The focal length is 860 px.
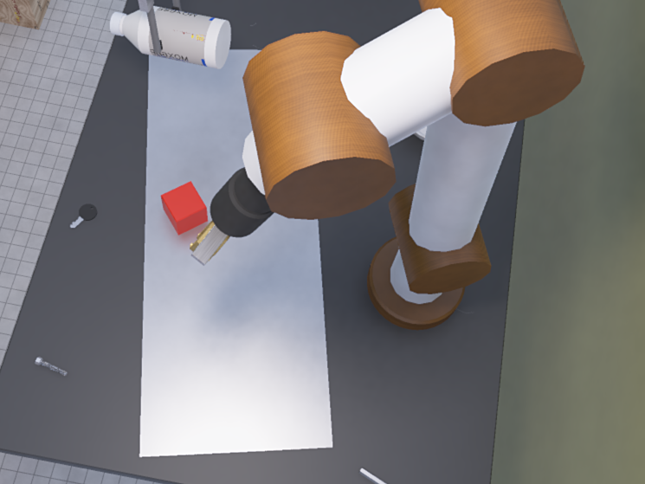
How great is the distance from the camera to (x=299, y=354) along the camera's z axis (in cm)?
121.6

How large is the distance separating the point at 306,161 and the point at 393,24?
0.88 m

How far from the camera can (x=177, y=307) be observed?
1.23 m

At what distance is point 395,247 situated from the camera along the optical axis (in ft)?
4.12

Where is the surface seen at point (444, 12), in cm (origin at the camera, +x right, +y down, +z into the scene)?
(9.7, -18.2, 67.6)

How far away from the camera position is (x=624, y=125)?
4.258 ft

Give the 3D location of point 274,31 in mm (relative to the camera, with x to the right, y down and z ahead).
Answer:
(-81, -353, 1435)

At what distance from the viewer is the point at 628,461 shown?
1038 mm

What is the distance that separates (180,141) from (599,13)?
31.67 inches

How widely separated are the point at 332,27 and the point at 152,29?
16.92 inches

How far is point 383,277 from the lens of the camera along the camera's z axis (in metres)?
1.24

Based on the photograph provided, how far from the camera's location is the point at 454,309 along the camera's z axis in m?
1.23

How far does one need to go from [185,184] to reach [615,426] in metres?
0.68

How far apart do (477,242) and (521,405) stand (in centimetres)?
60.5

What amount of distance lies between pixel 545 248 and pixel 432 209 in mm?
727

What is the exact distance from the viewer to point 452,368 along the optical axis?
1.23m

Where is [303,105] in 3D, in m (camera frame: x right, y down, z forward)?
(-0.015, -0.106, 0.666)

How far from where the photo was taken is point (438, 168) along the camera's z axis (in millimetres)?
867
